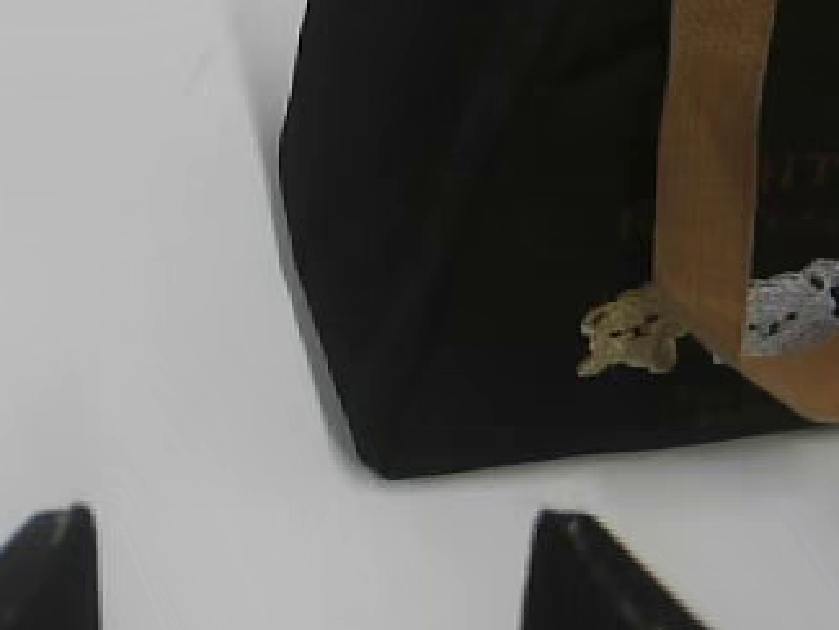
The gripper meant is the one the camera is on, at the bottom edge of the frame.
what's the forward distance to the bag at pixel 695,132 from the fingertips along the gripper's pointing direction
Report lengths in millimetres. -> 207
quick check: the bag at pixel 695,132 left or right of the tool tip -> right
